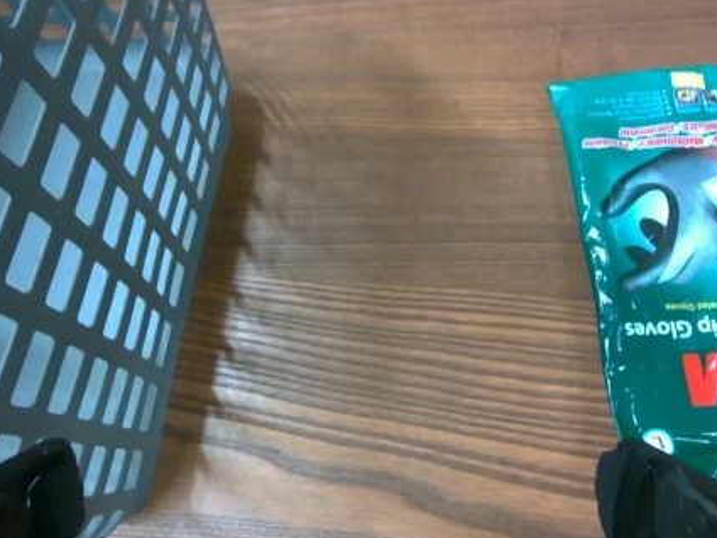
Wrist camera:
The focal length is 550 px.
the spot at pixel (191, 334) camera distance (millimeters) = 374
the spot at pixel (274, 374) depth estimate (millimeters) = 356
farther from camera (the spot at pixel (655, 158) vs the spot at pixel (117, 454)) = spot at pixel (655, 158)
